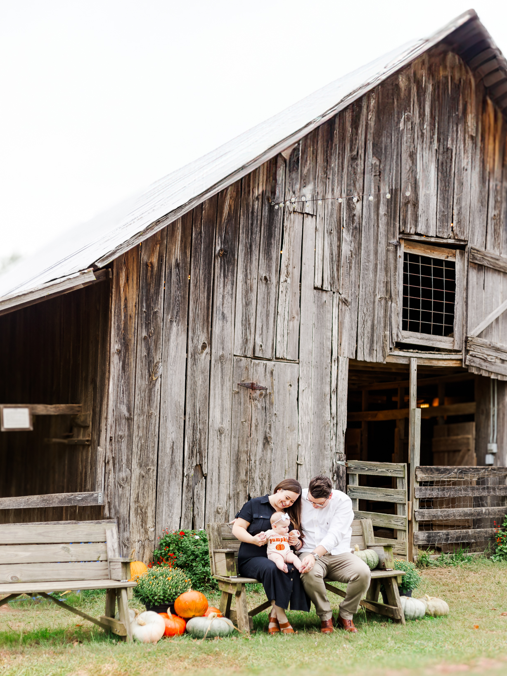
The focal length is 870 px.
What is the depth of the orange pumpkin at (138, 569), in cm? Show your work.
Edges: (135, 559), (135, 581)
True size ≈ 22.6 cm
Size in the image = 581 − 559 = 22 px
Depth = focal length × true size ÷ size in the image = 870 × 22.6 ÷ 22 = 893.7 cm
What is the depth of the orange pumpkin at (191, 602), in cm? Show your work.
Edges: (173, 604), (208, 604)
True size ≈ 29.8 cm
Size in the image = 208 − 173 = 35 px
Depth = focal length × true size ÷ size in the image = 870 × 29.8 ÷ 35 = 740.7 cm
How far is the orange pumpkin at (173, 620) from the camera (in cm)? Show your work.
Edges: (169, 608), (169, 636)
True size ≈ 23.9 cm
Size in the image = 636 − 608 = 28 px
Depth = focal length × true size ÷ size in the image = 870 × 23.9 ÷ 28 = 742.6 cm
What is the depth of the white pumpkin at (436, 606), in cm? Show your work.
Edges: (420, 599), (449, 607)
True size ≈ 28.0 cm
Size in the image = √((449 − 420)² + (607 − 599)²) = 30 px
Depth = focal length × true size ÷ size in the image = 870 × 28.0 ÷ 30 = 812.0 cm
